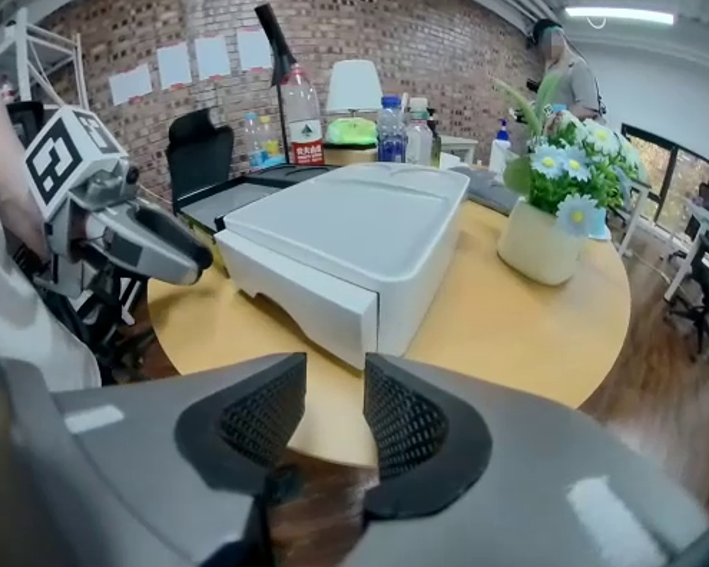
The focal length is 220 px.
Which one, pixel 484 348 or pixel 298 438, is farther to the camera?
pixel 484 348

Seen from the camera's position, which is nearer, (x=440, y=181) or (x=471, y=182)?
(x=440, y=181)

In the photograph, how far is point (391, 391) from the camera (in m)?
0.094

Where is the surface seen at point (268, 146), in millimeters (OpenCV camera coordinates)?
(-268, -428, 564)

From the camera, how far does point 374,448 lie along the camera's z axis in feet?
0.400

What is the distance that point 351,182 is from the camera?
25.1 centimetres

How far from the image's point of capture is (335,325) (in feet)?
0.433

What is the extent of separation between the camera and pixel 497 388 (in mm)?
73

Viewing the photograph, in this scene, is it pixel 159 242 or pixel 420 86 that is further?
pixel 420 86

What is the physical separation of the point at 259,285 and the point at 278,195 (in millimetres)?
126

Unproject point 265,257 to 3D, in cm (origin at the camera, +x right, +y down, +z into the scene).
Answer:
(-6.6, -1.9, 15.3)

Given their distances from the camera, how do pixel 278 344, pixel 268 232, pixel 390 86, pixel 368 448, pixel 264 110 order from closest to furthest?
pixel 368 448, pixel 268 232, pixel 278 344, pixel 264 110, pixel 390 86

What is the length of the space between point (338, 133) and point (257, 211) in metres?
0.435

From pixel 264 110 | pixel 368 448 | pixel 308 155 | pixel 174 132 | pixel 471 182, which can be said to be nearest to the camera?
pixel 368 448

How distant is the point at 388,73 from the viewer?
1328 mm

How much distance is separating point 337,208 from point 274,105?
1.623m

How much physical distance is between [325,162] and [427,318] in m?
0.535

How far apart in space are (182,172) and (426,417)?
4.937 feet

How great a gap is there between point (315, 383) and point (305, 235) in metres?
0.110

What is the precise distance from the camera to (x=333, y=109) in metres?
0.573

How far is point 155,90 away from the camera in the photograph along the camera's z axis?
2.360 ft

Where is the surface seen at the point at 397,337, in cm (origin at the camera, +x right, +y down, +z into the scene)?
(3.0, 3.8, 15.2)

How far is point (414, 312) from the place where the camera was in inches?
6.08
